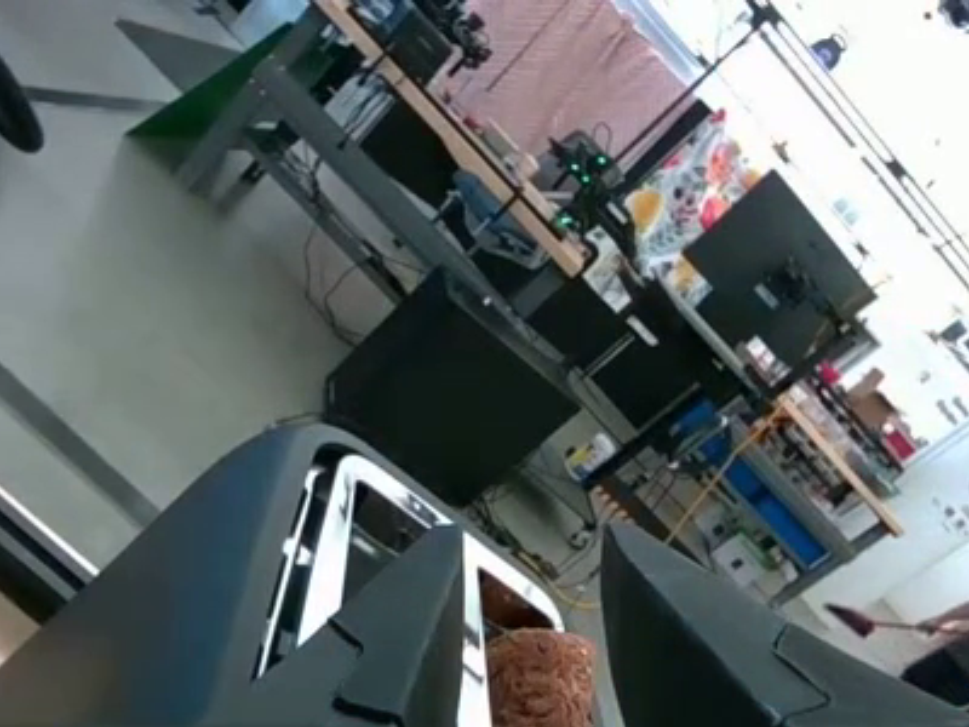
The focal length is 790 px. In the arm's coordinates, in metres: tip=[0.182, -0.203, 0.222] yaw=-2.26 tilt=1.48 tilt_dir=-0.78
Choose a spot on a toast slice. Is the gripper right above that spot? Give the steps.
Toast slice: at (531, 725)
Where the gripper would land: below the image
Offset right in the image ≈ 0.063 m
Offset up in the image ≈ 0.054 m
Image right, in the arm's axes = (cos(yaw), sin(yaw)) = (cos(-2.26), sin(-2.26)) = (-0.636, -0.772)
Image up, in the arm's axes = (-sin(yaw), cos(yaw)) = (0.772, -0.636)
Move = offset right · image right + offset up · image up = 0.063 · (-0.636, -0.772) + 0.054 · (0.772, -0.636) = (0.002, -0.083) m
Goal = tip + move = (0.182, -0.203) + (0.002, -0.083) = (0.184, -0.286) m
Distance to move = √(0.002² + (-0.083)²) = 0.083 m
Lined up (within 0.02 m)? 0.083 ≥ 0.02, so no
